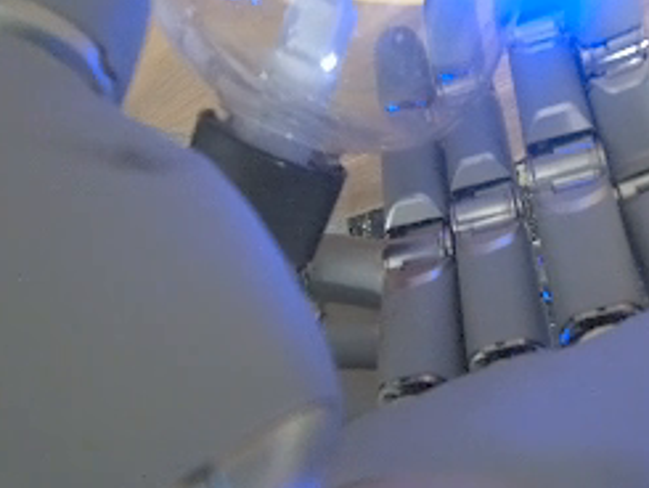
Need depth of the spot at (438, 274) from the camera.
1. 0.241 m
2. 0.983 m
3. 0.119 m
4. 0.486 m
3.

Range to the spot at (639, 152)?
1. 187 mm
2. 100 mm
2.

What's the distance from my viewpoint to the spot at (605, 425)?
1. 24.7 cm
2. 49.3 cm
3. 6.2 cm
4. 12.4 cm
3.

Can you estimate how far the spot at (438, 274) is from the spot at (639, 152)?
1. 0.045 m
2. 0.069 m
1.

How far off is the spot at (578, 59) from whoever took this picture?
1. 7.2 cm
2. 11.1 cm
2.

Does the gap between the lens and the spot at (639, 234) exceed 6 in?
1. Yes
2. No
2.

